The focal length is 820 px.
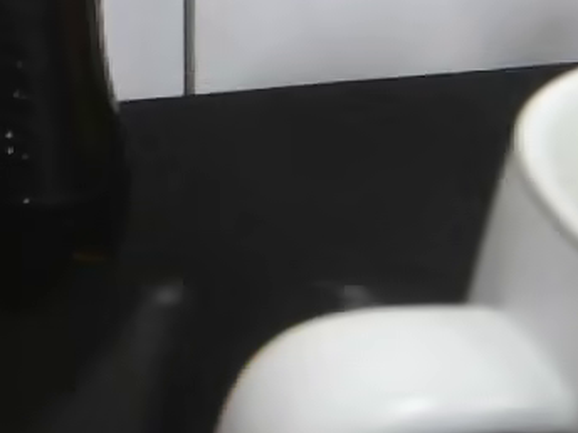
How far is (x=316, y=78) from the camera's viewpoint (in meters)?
0.32

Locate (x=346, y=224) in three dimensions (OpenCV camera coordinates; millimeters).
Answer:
(16, 2, 225)

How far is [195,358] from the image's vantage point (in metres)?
0.17

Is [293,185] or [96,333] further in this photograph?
[293,185]

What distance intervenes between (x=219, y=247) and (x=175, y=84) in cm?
10.9

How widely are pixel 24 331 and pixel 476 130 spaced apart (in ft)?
0.56

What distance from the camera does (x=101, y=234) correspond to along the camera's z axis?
201mm

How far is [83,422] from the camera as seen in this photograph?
6.16 inches

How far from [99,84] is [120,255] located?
0.04 meters

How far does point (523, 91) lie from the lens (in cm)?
32.2

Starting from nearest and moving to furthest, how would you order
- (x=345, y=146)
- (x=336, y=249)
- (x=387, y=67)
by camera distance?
(x=336, y=249), (x=345, y=146), (x=387, y=67)

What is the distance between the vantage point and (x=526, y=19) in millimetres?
346

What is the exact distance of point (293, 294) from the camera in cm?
19.5

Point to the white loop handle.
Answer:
(388, 393)

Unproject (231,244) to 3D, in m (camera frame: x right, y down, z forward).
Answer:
(-0.015, 0.007, 0.213)

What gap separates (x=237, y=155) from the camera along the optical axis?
25.8 cm

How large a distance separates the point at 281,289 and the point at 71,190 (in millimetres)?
54

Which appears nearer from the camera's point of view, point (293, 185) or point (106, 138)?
point (106, 138)
